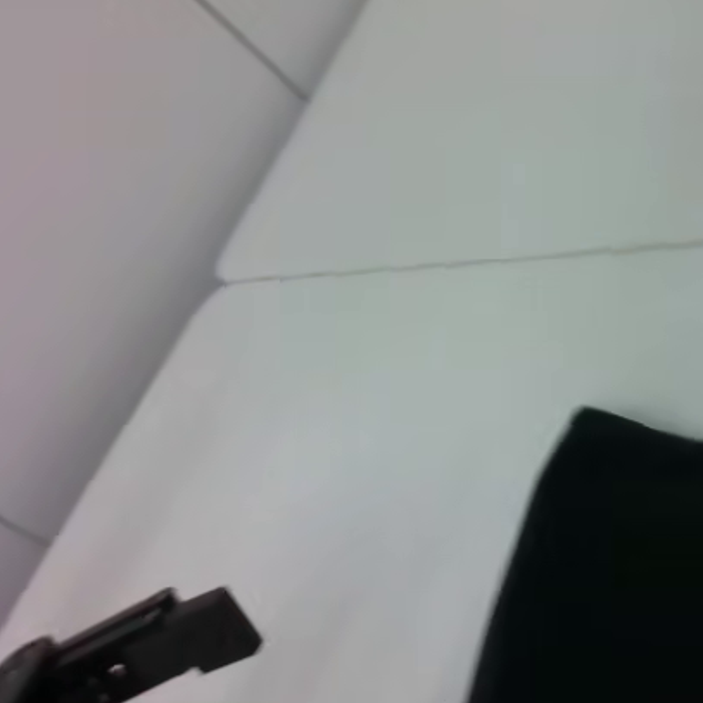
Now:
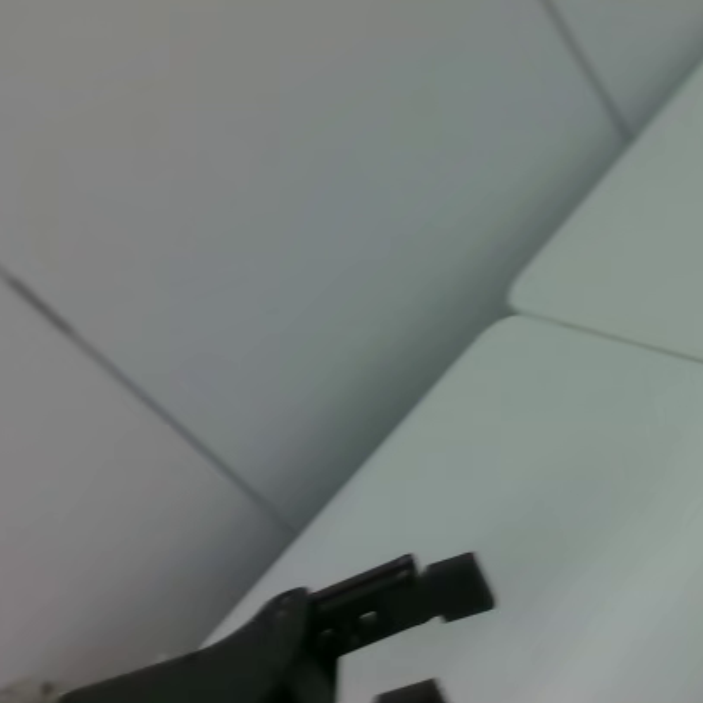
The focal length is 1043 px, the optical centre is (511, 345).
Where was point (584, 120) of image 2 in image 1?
[257, 93]
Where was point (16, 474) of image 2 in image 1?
out of view
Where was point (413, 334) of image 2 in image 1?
[137, 330]
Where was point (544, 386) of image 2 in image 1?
[252, 336]
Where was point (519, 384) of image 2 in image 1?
[231, 342]
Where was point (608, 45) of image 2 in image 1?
[261, 19]
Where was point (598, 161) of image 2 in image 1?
[284, 130]
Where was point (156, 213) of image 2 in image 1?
out of view
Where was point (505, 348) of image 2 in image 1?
[217, 316]
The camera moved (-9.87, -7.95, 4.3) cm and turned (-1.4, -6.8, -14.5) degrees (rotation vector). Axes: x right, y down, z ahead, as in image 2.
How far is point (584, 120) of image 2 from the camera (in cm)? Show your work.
Same point in image 1: (257, 93)
Lens distortion: small
Without the rotation = (257, 93) rotated by (1.4, 6.8, 14.5) degrees = (455, 31)
Parallax in x = 455 − 584 = -129 px
Pixels from centre = 455 − 511 = -56 px
Depth = (focal length × move right − pixels from centre × move ahead) ÷ parallax = (1043 × (-9.87) − (-56) × 4.3) ÷ (-129) = (-10294.41 − (-240.8)) ÷ (-129) = -10053.61 ÷ (-129) = 77.9 cm
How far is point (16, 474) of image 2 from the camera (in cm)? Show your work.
Same point in image 1: out of view, so can't triangulate
Depth ≈ 64.0 cm
